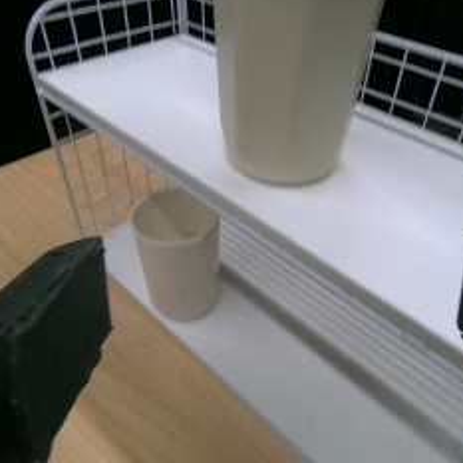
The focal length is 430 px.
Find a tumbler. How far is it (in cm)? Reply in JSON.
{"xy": [293, 76], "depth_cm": 20.9}
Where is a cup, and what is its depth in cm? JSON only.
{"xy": [177, 255], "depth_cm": 33.1}
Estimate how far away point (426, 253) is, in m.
0.219
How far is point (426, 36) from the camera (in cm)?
192.9
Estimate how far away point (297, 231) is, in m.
0.226
